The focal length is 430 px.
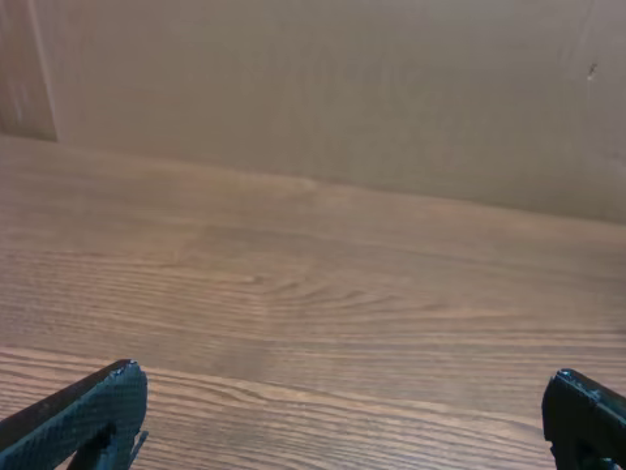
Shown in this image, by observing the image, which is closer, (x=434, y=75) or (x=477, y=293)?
(x=477, y=293)

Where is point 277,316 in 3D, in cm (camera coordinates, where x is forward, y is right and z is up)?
(36.7, -3.0, -7.0)

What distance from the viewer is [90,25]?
57.3cm

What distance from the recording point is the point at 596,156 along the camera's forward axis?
55.5cm

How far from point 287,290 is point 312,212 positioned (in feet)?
0.53

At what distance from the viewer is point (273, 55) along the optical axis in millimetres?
556

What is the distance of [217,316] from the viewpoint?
36.1 cm

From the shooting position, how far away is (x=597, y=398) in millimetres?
73

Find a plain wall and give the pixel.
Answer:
[347,90]

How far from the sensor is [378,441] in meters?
0.27

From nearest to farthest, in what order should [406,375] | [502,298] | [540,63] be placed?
[406,375] < [502,298] < [540,63]

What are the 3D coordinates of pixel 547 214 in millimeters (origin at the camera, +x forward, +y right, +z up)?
(591, 343, 30)

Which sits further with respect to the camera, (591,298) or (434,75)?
(434,75)

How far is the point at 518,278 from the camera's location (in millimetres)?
440

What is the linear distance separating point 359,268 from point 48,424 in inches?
14.85

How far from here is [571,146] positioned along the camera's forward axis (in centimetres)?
55.4

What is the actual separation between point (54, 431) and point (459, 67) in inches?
22.41

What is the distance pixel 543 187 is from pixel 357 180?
10.62 inches
